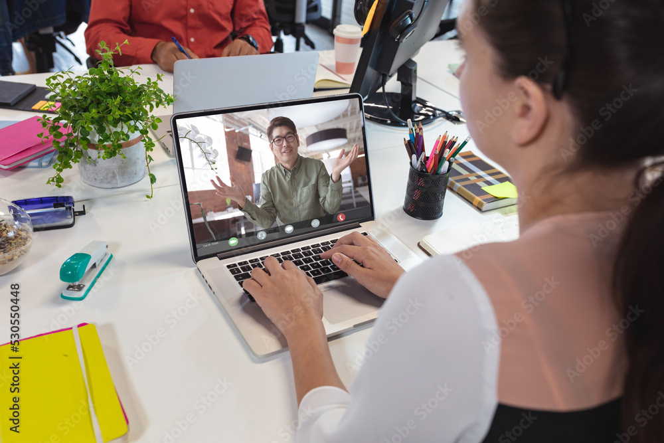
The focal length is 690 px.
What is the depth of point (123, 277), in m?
1.131
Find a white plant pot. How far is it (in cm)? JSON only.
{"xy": [114, 165], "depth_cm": 131.5}
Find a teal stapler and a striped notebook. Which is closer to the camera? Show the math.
Teal stapler: pixel (84, 269), depth ~ 108.4 cm
Striped notebook: pixel (477, 180), depth ~ 145.4 cm
Depths: 108.4 < 145.4
Answer: teal stapler
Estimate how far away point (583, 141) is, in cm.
79.1
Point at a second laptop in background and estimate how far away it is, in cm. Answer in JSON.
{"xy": [238, 83], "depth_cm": 132.9}
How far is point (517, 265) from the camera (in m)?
0.755
